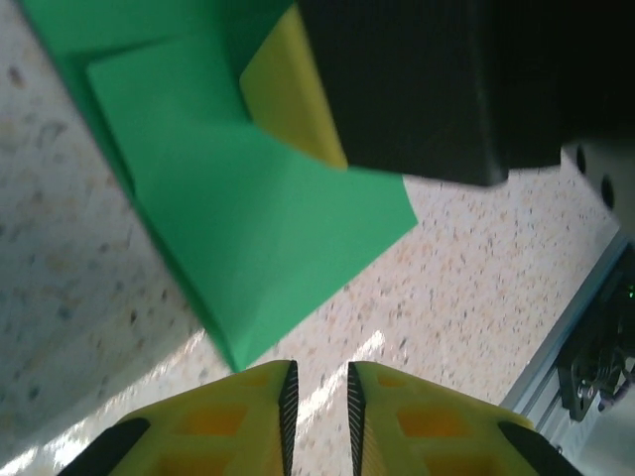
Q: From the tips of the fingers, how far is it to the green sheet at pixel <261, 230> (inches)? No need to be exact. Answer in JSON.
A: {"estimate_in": 2}
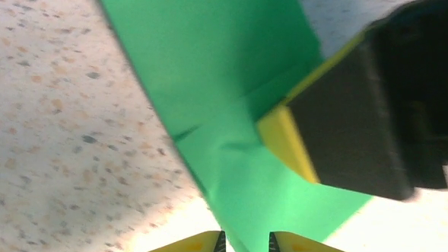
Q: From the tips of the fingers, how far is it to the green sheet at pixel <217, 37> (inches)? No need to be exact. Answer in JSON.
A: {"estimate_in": 4}
